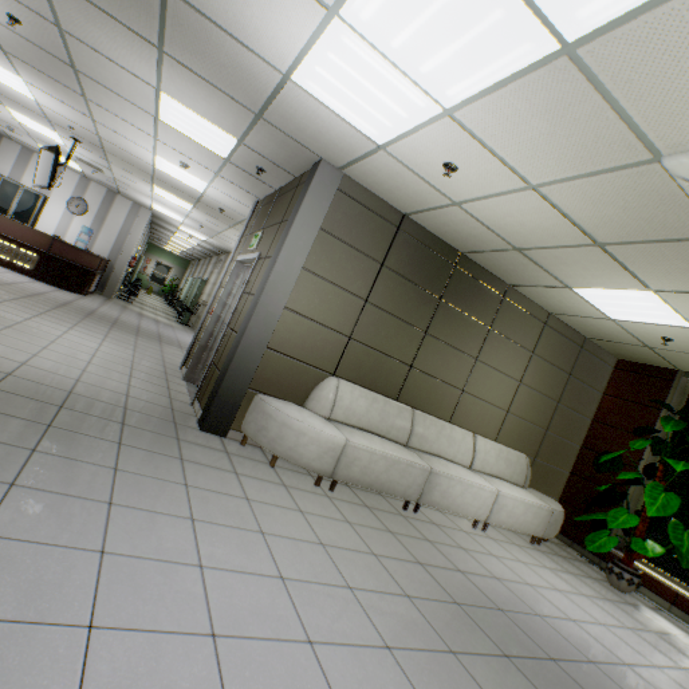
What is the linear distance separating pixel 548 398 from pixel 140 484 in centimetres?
619

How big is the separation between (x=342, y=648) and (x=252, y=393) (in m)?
3.08

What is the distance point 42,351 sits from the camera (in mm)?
5094

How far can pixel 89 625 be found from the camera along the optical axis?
66.7 inches

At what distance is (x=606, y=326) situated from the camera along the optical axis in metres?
6.09

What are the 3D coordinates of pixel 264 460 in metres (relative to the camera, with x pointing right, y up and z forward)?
(-0.85, -1.25, 4.64)

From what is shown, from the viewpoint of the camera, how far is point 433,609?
9.77 feet

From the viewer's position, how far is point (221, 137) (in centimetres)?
550

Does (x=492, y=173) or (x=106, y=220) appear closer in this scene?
(x=492, y=173)

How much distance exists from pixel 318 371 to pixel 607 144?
3.57m

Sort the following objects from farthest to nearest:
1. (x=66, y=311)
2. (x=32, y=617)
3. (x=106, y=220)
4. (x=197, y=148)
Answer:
(x=106, y=220), (x=66, y=311), (x=197, y=148), (x=32, y=617)

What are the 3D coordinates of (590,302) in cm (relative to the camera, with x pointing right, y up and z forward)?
(318, 54, 547)

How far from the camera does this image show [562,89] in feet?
8.09

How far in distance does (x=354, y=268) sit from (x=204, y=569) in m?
3.66

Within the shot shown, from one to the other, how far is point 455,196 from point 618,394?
5.23m

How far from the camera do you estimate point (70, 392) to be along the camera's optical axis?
164 inches

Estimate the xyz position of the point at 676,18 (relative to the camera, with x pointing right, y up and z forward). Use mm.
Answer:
(1445, 1419, 1841)

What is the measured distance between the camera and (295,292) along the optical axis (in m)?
4.93

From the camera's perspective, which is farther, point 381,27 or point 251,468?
point 251,468

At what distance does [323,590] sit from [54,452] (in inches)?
78.5

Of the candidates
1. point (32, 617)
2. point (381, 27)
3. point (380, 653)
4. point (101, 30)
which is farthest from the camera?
point (101, 30)

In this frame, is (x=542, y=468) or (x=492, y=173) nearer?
(x=492, y=173)

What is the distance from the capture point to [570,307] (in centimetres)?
599
